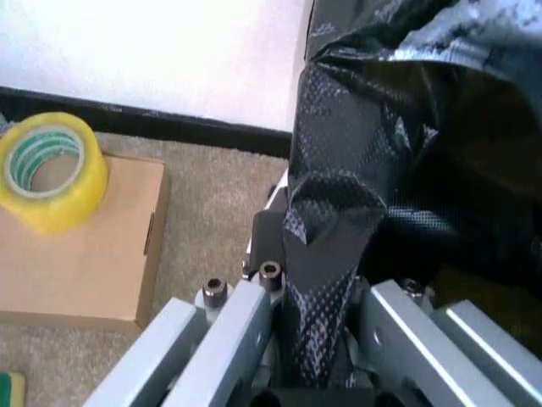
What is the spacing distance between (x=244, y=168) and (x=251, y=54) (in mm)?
165

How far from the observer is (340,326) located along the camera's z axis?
8.1 cm

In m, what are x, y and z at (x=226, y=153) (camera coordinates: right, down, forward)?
(-0.080, -0.073, 0.519)

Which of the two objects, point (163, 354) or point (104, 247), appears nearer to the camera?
point (163, 354)

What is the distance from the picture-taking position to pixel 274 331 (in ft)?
0.298

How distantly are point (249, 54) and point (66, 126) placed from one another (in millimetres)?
263

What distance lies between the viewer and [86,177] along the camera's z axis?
0.358 metres

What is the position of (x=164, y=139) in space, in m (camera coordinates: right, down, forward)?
(-0.191, -0.091, 0.501)

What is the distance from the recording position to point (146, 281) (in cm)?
37.8

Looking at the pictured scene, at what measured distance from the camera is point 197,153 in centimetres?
50.8

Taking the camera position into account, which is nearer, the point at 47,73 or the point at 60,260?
the point at 60,260

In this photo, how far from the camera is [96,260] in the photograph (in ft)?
1.168

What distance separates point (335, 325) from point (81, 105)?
52.2cm

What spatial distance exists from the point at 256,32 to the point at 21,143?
328 millimetres

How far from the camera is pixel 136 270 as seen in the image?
0.363m

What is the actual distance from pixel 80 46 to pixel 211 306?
434mm

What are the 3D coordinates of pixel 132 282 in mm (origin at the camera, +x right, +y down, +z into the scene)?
(-178, 75, 356)

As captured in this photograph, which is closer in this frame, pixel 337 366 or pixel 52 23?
pixel 337 366

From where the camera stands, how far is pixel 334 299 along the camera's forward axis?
0.265ft

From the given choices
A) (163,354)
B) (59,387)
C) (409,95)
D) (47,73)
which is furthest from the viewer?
(47,73)

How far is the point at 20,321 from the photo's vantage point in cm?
34.1

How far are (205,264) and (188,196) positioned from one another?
99mm

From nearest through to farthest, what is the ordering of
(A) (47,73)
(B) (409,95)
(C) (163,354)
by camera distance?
(C) (163,354), (B) (409,95), (A) (47,73)
